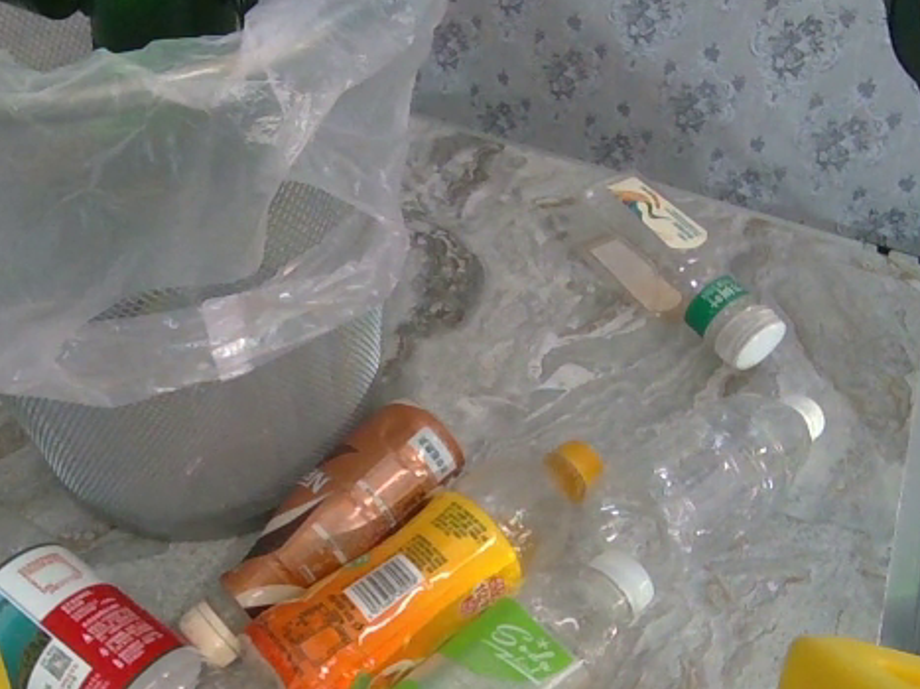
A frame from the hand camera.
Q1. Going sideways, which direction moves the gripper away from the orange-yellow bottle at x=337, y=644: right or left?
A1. Right.

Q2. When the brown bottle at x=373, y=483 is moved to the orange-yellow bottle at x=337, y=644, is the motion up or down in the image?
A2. Down.

